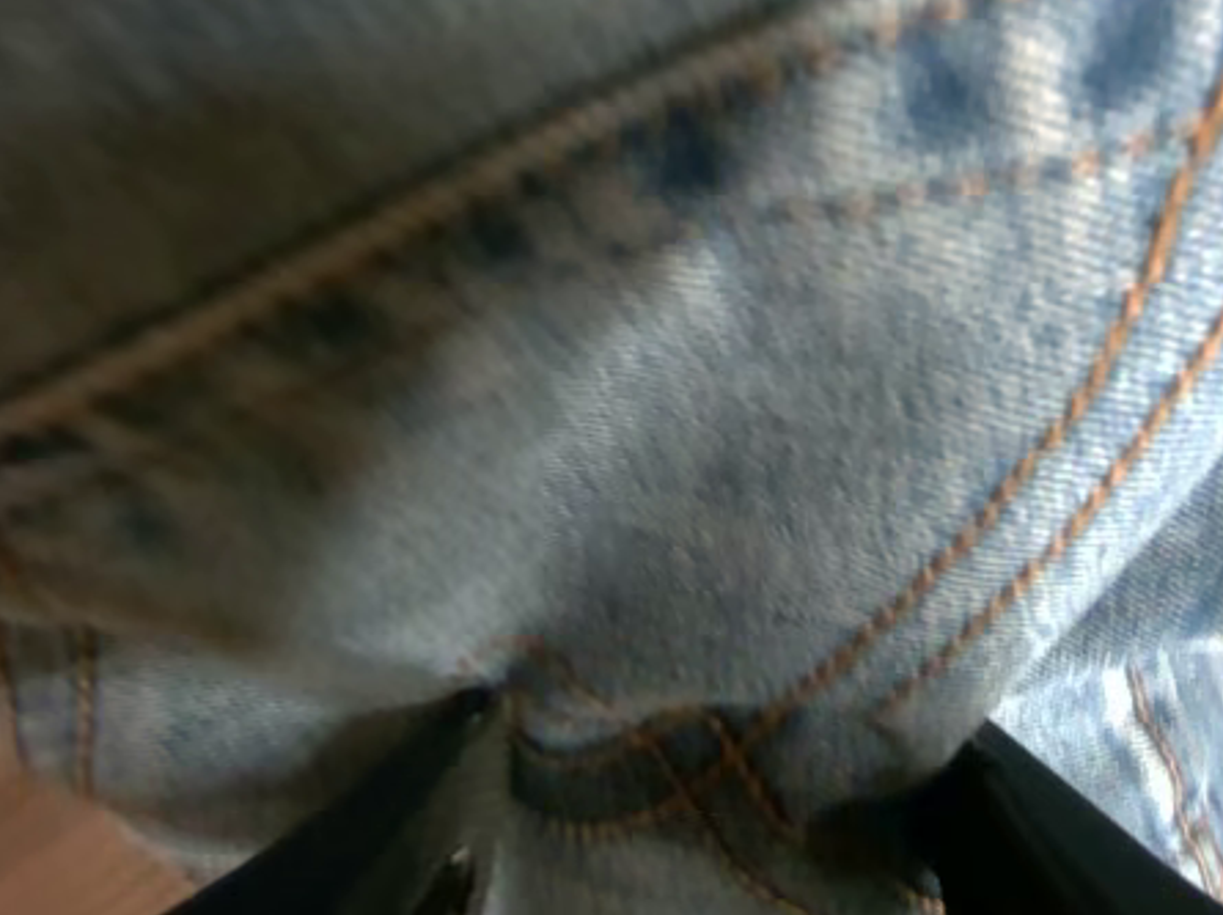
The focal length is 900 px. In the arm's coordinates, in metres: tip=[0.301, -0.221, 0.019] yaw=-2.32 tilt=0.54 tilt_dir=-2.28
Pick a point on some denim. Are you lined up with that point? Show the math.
Denim: pixel (754, 342)
Where the gripper would land: (714, 743)
Offset right in the picture ≈ 0.001 m
Offset up in the picture ≈ 0.046 m
Picture right, in the arm's axes = (cos(yaw), sin(yaw)) = (cos(-2.32), sin(-2.32)) = (-0.681, -0.732)
Picture up, in the arm's axes = (-sin(yaw), cos(yaw)) = (0.732, -0.681)
Move = offset right × picture right + offset up × picture up = 0.001 × (-0.681, -0.732) + 0.046 × (0.732, -0.681) = (0.033, -0.032) m
Goal = tip + move = (0.301, -0.221) + (0.033, -0.032) = (0.334, -0.253) m
Length of the move = √(0.033² + (-0.032)²) = 0.046 m
Lined up (within 0.02 m)? 0.046 ≥ 0.02, so no
